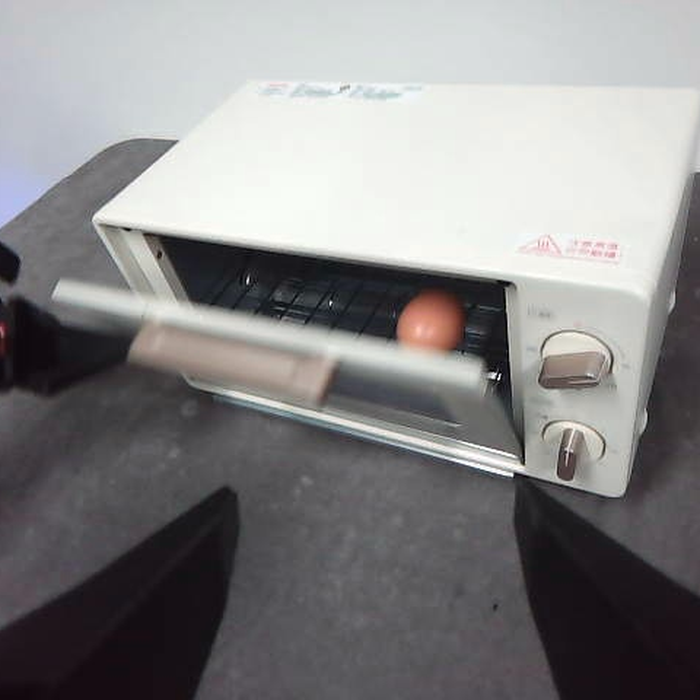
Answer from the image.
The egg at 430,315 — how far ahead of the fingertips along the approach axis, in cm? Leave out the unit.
33.1
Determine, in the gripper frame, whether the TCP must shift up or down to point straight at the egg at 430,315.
down
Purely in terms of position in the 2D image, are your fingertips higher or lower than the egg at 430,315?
lower
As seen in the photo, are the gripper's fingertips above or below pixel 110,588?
above
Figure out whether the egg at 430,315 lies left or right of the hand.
right
